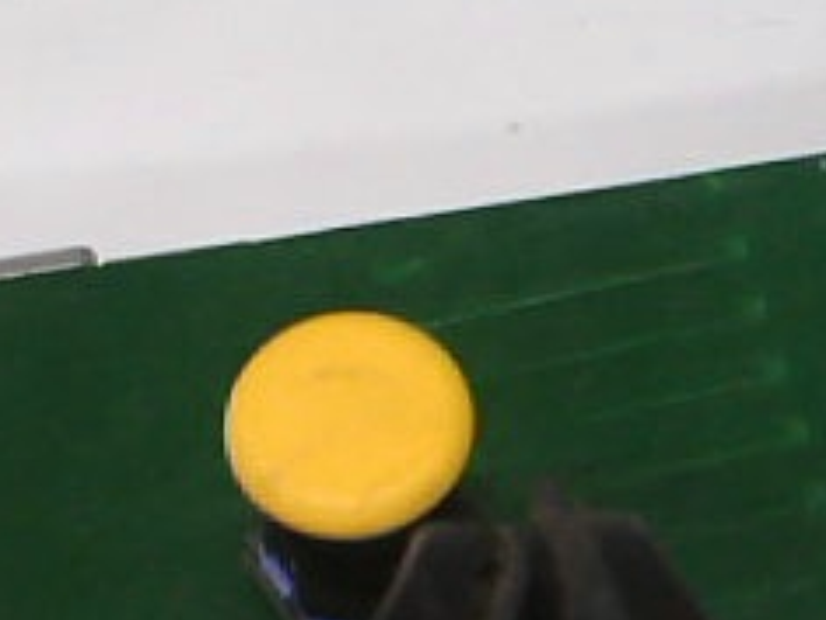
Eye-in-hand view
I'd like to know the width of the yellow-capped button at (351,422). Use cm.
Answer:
It measures about 4.0 centimetres.
